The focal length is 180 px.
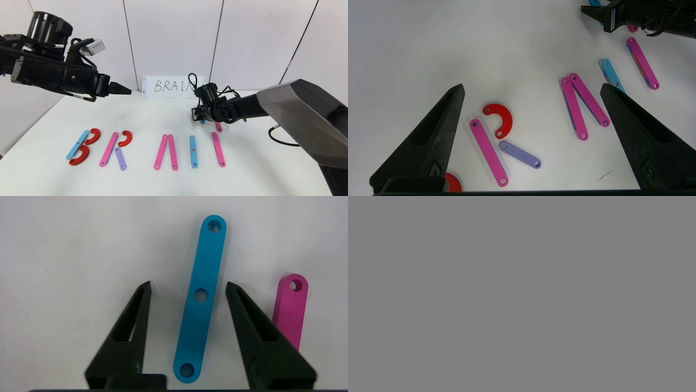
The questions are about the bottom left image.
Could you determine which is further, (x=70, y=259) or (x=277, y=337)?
(x=70, y=259)

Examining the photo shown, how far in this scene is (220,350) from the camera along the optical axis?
0.390ft

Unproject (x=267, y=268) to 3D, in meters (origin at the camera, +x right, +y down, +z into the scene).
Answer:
(0.065, -0.019, 0.124)

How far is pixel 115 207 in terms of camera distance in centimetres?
12.4

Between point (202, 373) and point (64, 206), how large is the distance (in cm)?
14.9

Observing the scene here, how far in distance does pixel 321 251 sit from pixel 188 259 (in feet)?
0.32

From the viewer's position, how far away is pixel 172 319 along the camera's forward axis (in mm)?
120

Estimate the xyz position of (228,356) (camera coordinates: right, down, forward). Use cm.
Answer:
(3.6, 4.0, 11.9)

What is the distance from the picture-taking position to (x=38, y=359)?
0.378 ft

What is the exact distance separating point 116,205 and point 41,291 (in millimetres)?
78

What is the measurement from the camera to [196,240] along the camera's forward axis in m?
0.12

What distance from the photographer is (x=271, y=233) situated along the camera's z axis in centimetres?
12.6

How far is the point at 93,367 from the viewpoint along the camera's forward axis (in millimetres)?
76

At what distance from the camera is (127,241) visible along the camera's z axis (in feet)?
0.40

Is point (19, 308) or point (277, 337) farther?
point (19, 308)

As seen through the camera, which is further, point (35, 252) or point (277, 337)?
point (35, 252)

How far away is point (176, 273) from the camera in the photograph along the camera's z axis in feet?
0.40

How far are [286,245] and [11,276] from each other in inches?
7.58

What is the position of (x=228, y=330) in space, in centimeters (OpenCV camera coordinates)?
(3.6, 2.3, 12.0)

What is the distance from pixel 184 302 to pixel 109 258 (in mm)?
60

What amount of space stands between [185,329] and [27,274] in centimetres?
11.3
